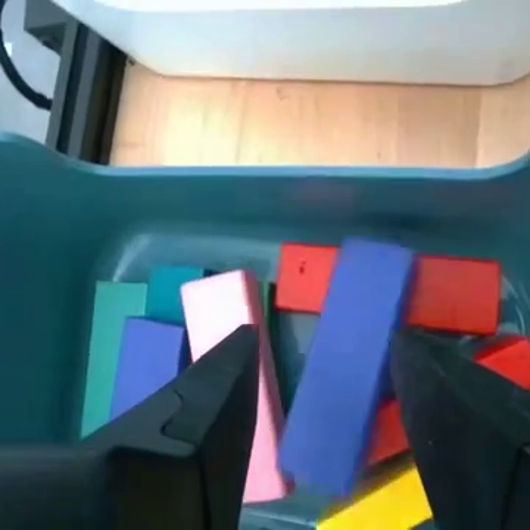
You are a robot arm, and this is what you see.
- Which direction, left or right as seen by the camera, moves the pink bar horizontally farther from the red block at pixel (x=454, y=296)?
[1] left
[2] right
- [1] left
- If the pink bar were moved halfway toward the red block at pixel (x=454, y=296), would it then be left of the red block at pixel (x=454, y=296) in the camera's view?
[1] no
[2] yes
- [2] yes
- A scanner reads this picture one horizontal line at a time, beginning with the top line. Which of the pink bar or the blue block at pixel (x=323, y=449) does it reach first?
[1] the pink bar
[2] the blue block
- [1] the pink bar
